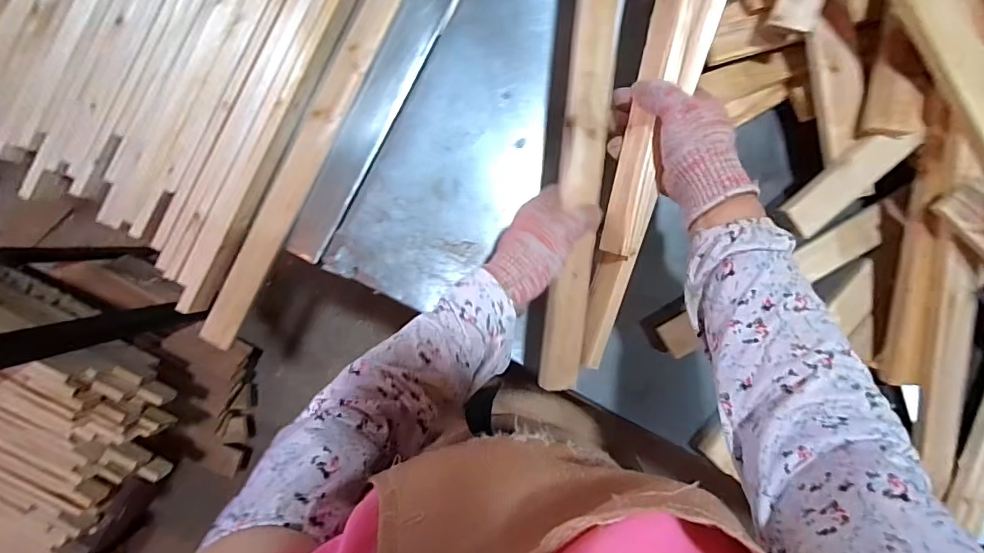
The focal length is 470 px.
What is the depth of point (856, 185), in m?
0.488
